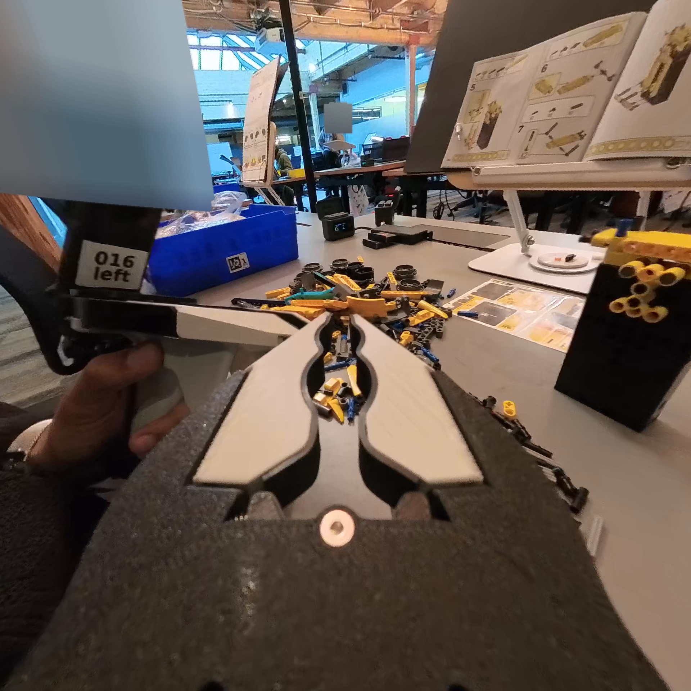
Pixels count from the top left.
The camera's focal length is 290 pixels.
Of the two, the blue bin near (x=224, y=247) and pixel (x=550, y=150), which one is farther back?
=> The blue bin near (x=224, y=247)
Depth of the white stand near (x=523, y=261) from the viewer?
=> Around 46.5 cm
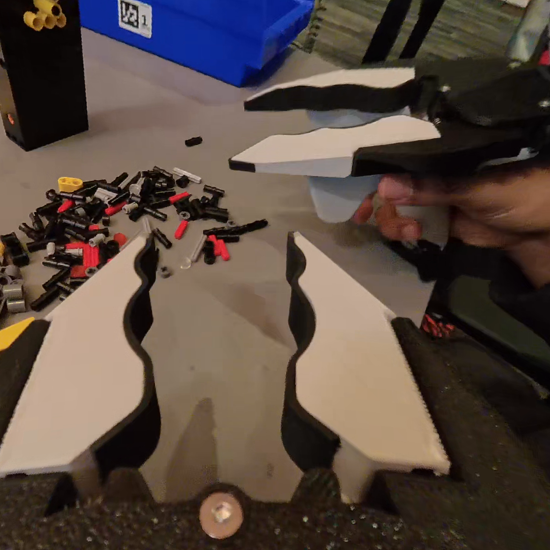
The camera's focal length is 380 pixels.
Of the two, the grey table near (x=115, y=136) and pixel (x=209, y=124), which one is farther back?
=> Pixel (x=209, y=124)
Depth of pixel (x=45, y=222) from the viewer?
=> Around 21.9 cm
